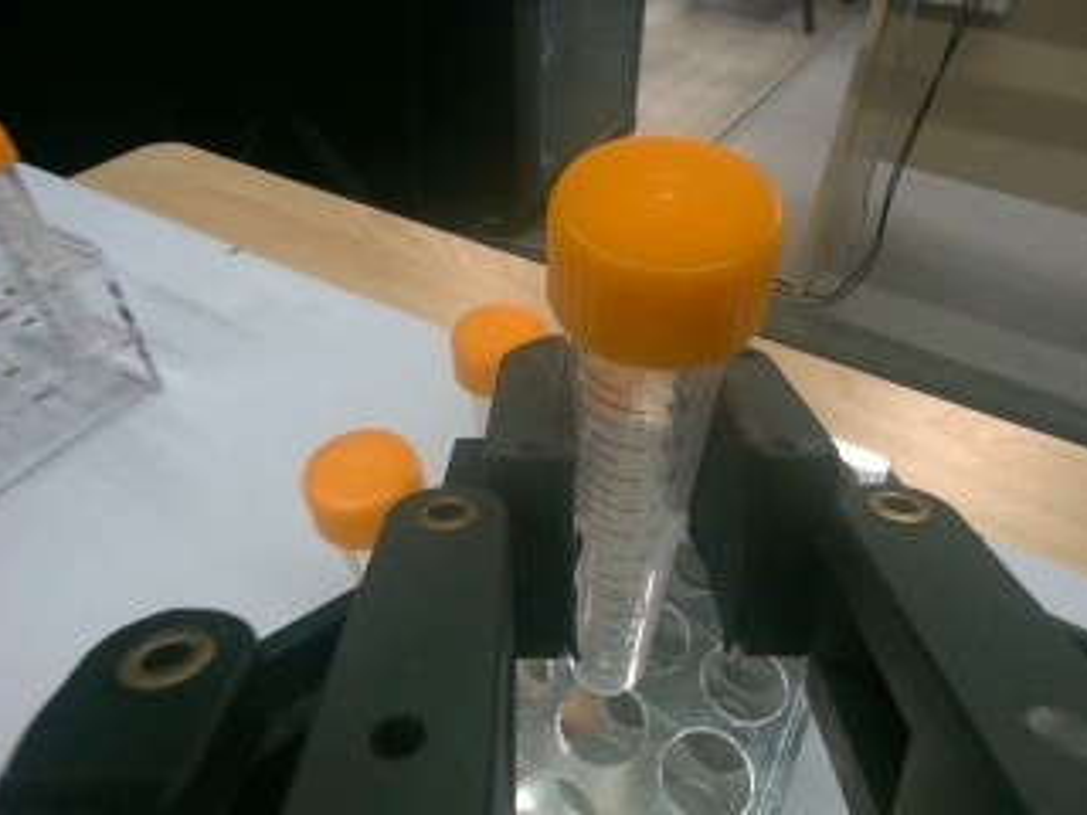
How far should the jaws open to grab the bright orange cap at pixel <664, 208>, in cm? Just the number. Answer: 2
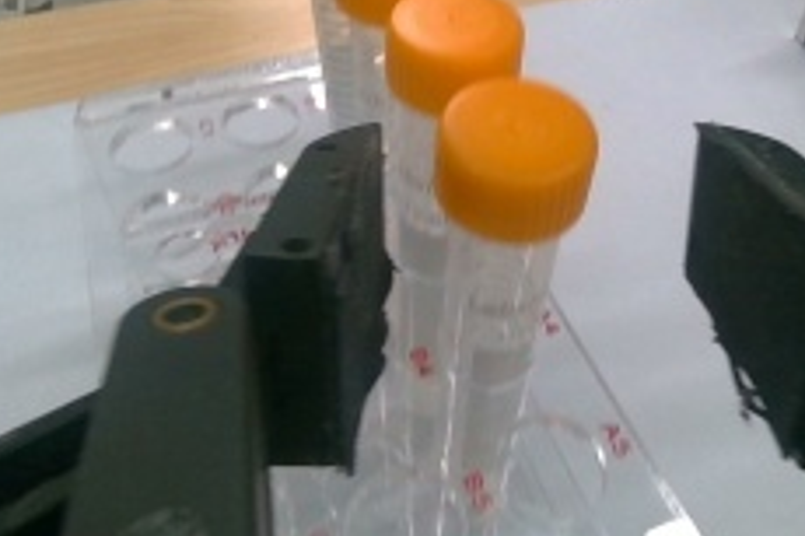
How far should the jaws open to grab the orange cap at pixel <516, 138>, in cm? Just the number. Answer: 2
